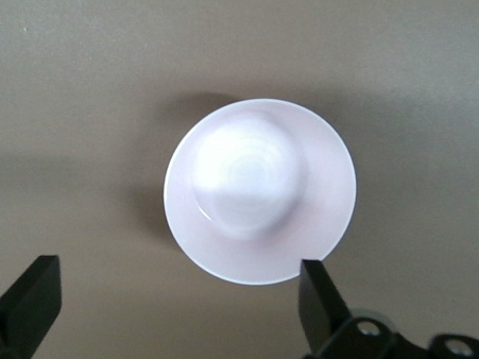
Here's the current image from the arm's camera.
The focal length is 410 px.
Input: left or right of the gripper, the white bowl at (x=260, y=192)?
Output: Right.
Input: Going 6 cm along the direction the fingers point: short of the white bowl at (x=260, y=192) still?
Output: Yep.
